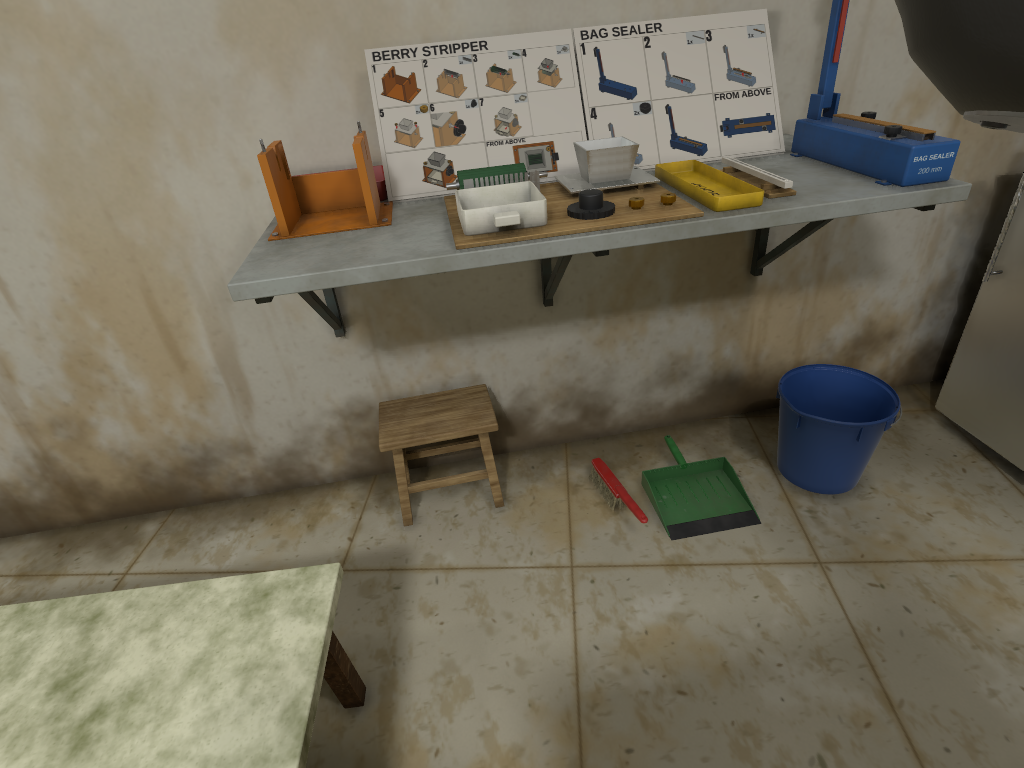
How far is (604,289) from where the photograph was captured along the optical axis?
1.549 m

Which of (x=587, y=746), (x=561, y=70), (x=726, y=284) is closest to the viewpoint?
(x=587, y=746)

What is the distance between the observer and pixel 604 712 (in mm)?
1105

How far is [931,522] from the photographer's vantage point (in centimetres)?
142.5

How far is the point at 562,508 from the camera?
1571mm

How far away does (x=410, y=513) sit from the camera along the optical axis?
1.546 m

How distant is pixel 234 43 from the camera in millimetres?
1136

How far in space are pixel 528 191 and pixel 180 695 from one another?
95.9 centimetres

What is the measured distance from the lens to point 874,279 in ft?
5.486

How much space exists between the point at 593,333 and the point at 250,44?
1.039 meters

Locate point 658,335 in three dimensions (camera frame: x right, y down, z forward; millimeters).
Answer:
(424, -140, 1654)

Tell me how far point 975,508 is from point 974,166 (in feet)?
2.974

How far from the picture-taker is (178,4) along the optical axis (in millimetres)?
1091

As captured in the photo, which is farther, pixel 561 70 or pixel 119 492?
pixel 119 492

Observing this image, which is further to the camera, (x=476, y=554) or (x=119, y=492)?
(x=119, y=492)

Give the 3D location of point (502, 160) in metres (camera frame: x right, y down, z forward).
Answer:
(-0.019, -0.456, 1.164)

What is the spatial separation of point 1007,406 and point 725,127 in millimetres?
1080

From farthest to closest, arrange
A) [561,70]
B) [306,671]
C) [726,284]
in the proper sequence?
[726,284] → [561,70] → [306,671]

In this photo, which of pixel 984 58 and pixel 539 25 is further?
pixel 539 25

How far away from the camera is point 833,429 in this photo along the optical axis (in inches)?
54.86

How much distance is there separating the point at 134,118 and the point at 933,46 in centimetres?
144.1

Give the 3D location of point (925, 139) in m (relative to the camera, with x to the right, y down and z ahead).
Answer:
(0.685, -0.405, 0.946)

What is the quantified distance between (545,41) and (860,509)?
53.43 inches
